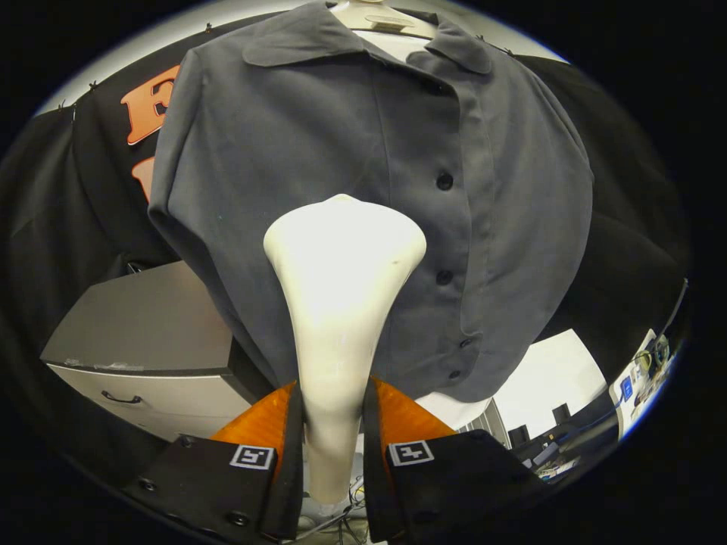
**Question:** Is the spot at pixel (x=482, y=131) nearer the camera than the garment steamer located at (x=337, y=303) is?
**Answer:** no

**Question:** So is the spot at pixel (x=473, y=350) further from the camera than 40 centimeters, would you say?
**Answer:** no

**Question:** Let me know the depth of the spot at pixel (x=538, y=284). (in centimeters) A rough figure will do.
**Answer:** around 25 centimeters

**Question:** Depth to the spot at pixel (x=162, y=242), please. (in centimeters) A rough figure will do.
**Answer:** around 77 centimeters

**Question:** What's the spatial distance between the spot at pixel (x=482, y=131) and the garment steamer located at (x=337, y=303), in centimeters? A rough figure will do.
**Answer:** around 19 centimeters

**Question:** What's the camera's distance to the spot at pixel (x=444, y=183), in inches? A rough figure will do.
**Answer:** around 7 inches

